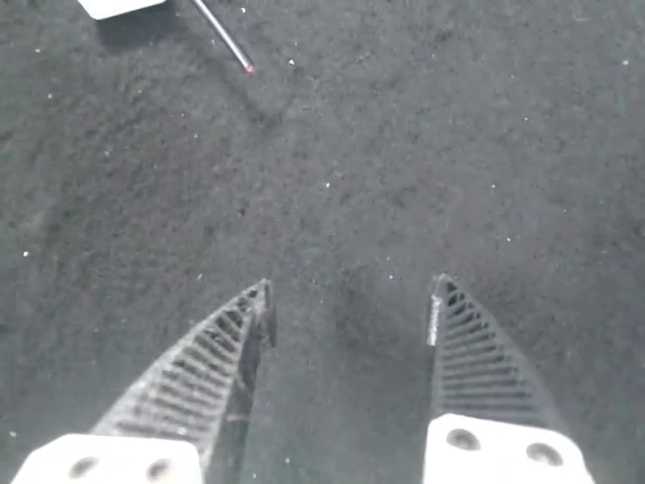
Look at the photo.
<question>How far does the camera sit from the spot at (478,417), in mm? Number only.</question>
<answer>85</answer>
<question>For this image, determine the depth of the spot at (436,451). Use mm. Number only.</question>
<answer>74</answer>
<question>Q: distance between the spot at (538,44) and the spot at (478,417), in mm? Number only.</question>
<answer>139</answer>
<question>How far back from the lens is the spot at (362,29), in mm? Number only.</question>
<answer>166</answer>
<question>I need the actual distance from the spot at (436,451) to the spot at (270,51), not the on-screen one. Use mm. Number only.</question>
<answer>140</answer>
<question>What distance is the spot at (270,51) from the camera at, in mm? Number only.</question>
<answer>165</answer>
